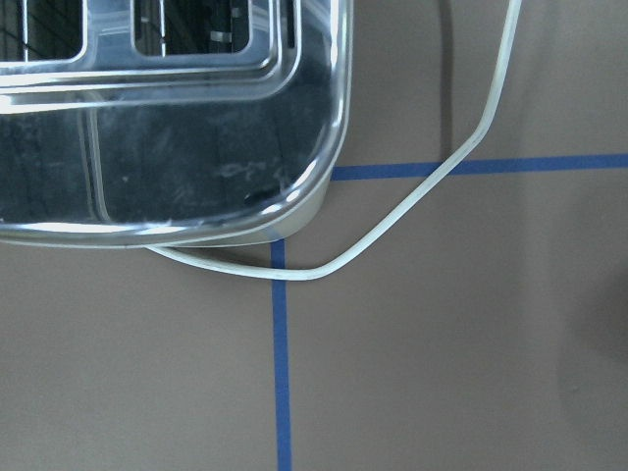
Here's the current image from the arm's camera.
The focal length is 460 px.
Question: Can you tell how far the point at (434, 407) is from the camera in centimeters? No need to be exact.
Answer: 32 centimeters

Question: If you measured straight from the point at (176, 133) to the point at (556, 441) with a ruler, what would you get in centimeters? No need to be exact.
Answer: 33 centimeters

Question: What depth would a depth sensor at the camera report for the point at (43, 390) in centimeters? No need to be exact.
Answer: 32 centimeters

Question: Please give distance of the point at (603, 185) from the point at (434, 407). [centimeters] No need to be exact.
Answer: 20 centimeters

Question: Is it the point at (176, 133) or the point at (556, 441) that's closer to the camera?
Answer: The point at (176, 133)

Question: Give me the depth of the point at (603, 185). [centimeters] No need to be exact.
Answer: 33 centimeters

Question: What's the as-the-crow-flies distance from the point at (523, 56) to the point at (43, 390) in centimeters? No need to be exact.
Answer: 42 centimeters

